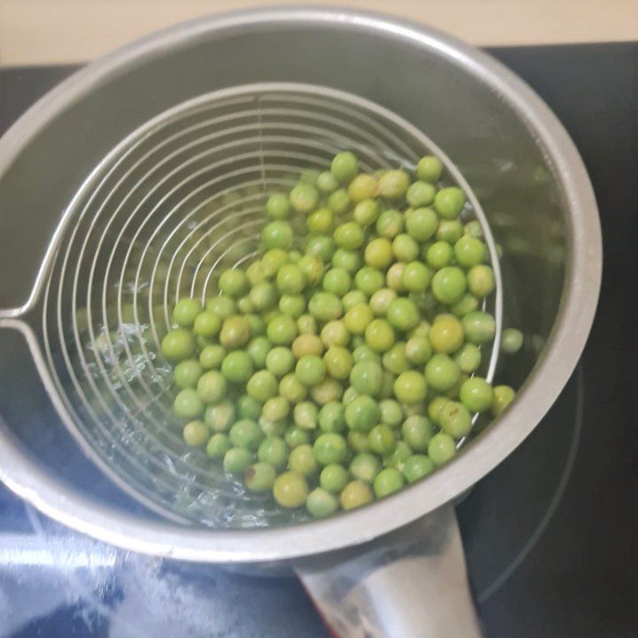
distance from the green pea at pixel 442,372 to the pile of peas at pixel 344,342 (cm)	3
closer: the green pea at pixel 442,372 or the point at 204,2	green pea at pixel 442,372
measured distance the point at 117,193 to the point at 204,2 (cm)	8
